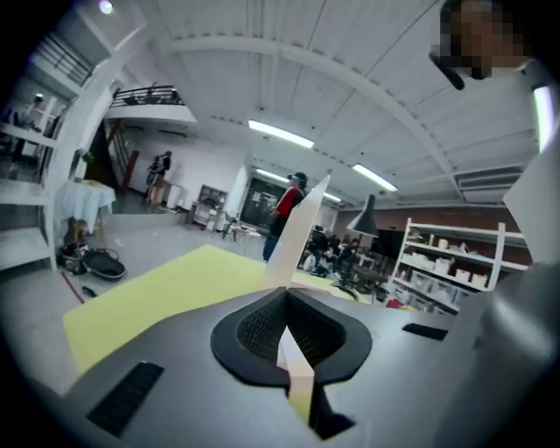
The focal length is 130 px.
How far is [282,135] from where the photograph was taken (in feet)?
7.12

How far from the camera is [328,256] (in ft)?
11.82

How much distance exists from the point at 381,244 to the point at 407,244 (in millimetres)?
935

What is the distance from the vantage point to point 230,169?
3959mm

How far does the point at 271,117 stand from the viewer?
7.368 ft

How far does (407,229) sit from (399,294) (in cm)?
148.6

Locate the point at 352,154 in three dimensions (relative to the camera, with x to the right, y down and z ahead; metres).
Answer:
(1.540, -1.580, 2.606)

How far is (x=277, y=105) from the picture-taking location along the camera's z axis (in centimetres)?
187.7

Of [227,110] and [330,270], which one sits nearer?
[227,110]

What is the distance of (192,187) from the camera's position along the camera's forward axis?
3.69 metres

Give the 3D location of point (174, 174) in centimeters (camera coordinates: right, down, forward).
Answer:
(-358.7, -162.5, 346.4)

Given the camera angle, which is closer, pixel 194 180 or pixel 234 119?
pixel 234 119

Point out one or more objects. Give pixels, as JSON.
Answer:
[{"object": "desk", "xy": [165, 303]}, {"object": "thin cover", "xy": [299, 229]}]

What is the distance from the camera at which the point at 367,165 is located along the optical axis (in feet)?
9.09

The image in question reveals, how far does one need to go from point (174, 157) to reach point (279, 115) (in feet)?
12.37

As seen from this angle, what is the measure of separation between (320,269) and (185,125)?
5.85m

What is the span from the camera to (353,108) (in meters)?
1.46

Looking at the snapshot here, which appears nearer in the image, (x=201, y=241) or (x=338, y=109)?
(x=338, y=109)
